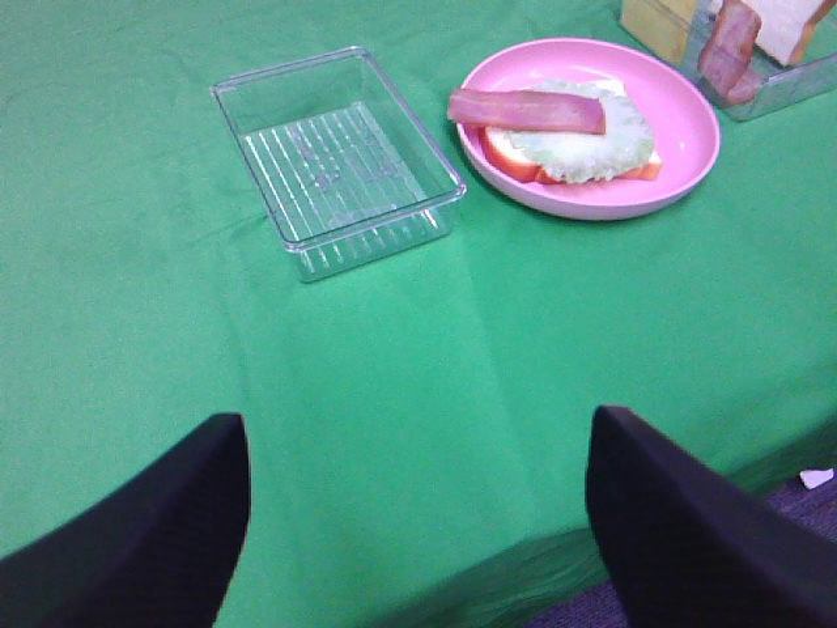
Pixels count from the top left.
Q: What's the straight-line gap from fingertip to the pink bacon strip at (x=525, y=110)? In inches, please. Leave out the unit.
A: 17.4
